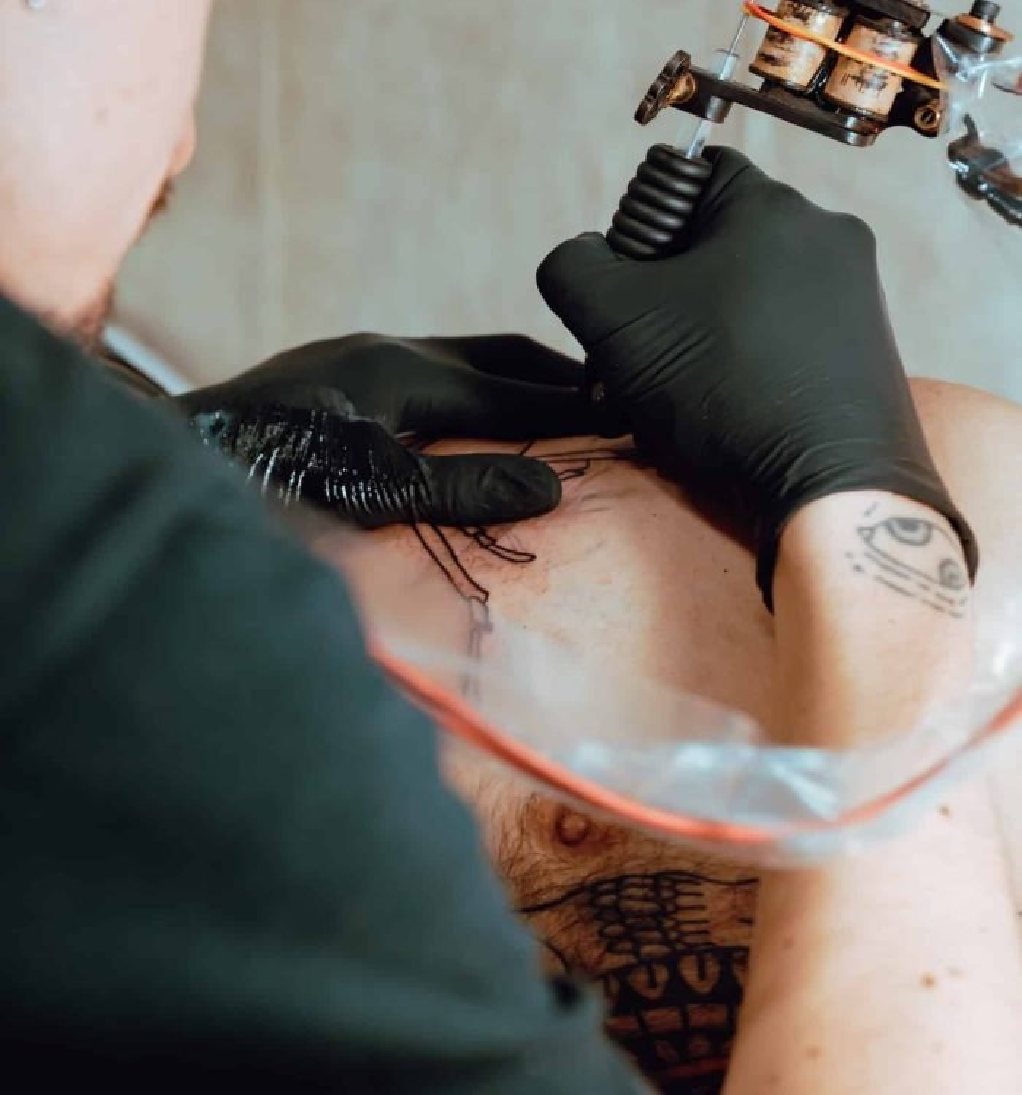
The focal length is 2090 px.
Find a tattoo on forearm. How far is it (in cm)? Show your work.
Position in the image: (913, 561)
Endpoints: (859, 526), (968, 597)
Size in the image = √((968 − 859)² + (597 − 526)²) = 130 px
True size ≈ 3.8 cm
Depth = focal length × true size / size in the image = 2090 × 3.8 / 130 = 61.1 cm
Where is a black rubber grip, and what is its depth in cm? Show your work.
Position in the image: (659, 205)
Endpoints: (628, 257), (685, 155)
Size in the image = √((685 − 628)² + (257 − 155)²) = 117 px
True size ≈ 3.8 cm
Depth = focal length × true size / size in the image = 2090 × 3.8 / 117 = 67.9 cm
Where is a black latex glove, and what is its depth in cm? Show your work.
Position in the image: (754, 355)
Endpoints: (583, 237), (973, 570)
Size in the image = √((973 − 583)² + (570 − 237)²) = 513 px
True size ≈ 16.0 cm
Depth = focal length × true size / size in the image = 2090 × 16.0 / 513 = 65.2 cm
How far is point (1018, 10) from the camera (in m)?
0.840
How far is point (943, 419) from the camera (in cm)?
68.4
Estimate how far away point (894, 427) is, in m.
0.634
